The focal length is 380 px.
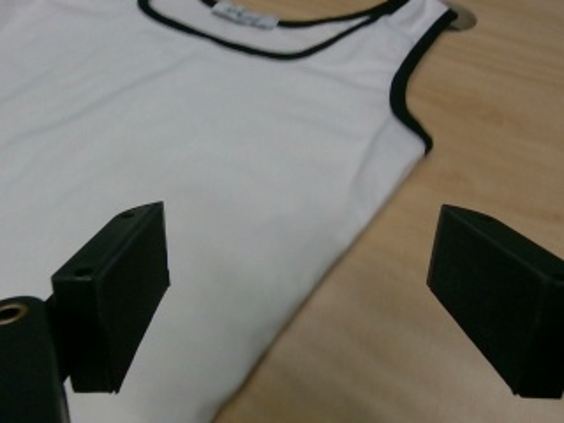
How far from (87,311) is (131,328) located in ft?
0.046

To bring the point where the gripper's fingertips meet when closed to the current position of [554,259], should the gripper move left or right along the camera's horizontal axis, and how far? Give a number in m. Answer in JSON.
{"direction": "right", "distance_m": 0.050}

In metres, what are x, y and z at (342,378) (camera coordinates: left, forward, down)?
(-0.023, 0.148, 0.064)

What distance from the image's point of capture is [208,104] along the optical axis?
0.777ft

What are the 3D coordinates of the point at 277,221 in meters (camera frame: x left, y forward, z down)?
(0.002, 0.187, 0.005)

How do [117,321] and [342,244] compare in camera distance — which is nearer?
[117,321]

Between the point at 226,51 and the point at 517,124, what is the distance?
0.195 metres

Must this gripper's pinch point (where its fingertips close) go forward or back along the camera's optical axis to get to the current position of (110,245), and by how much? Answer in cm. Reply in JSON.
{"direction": "back", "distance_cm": 3.7}

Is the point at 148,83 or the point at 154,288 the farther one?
the point at 148,83

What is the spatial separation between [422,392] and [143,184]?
0.158 metres

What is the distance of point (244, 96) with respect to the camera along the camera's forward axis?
24.3cm

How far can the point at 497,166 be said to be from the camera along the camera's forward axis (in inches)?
8.58

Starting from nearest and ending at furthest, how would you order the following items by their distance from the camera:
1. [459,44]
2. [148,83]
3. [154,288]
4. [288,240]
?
[154,288]
[288,240]
[148,83]
[459,44]

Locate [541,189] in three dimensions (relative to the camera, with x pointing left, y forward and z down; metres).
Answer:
(-0.137, 0.209, -0.012)

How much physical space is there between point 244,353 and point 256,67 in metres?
0.191

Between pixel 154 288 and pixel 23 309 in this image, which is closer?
pixel 23 309

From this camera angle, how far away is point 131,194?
19.2 cm

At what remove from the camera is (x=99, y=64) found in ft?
0.840

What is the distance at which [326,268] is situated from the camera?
0.175 metres

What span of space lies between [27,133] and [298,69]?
6.89 inches

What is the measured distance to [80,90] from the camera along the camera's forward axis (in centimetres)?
23.9

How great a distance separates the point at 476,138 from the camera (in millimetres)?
230

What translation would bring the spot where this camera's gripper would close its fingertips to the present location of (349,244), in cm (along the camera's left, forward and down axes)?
(-2.9, 7.1, 0.9)

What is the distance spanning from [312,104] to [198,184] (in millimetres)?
93

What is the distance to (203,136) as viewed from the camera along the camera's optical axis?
219mm

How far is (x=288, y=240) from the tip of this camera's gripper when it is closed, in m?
0.069

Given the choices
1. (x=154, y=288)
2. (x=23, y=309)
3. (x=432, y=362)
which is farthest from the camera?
(x=432, y=362)
